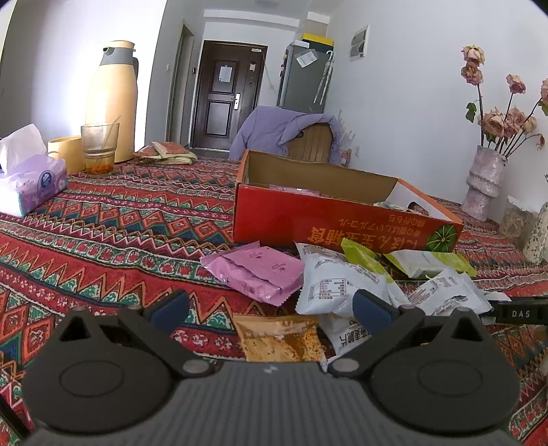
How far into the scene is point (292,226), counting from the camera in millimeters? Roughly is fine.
287 mm
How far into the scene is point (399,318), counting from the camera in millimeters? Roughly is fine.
82 mm
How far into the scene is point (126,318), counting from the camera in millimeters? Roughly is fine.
78 mm
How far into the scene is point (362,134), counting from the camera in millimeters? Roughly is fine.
1868 mm
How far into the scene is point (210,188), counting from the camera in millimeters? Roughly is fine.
445 mm
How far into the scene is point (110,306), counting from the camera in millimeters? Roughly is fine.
167 mm
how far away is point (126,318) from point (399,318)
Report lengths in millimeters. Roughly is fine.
100 mm
